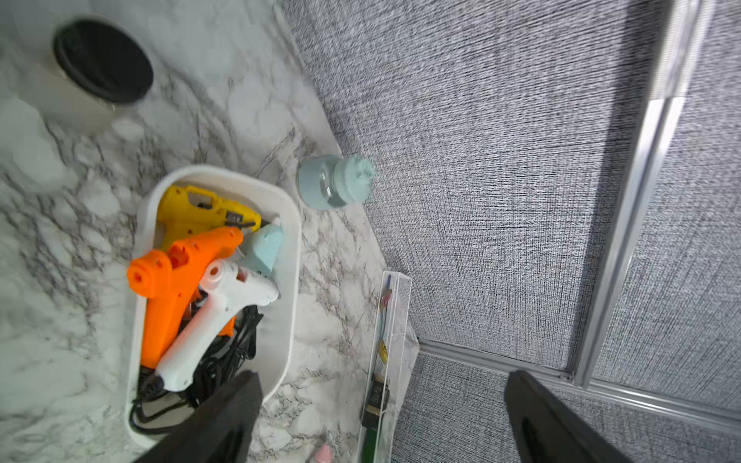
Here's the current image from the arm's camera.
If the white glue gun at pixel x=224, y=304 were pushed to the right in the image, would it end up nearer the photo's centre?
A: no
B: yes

B

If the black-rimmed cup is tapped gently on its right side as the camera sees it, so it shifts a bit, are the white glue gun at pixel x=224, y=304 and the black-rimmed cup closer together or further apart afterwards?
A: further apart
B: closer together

A

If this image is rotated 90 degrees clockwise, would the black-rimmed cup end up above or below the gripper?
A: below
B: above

B

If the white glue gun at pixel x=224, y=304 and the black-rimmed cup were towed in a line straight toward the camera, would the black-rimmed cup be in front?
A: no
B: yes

B

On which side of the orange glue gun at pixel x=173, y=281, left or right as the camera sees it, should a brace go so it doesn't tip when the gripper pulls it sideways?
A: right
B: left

A

